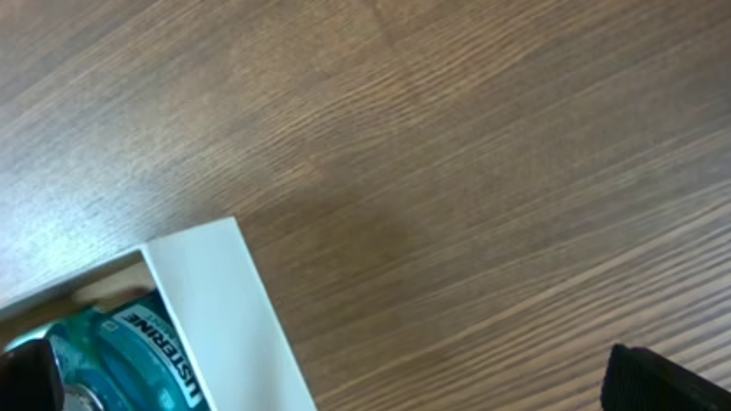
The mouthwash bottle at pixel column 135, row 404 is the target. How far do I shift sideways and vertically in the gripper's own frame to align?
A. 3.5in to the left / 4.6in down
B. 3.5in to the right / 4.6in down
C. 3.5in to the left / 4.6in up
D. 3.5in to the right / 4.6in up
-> A. 3.5in to the left / 4.6in down
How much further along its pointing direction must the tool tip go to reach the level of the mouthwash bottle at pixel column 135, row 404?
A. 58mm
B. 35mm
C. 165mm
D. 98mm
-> D. 98mm
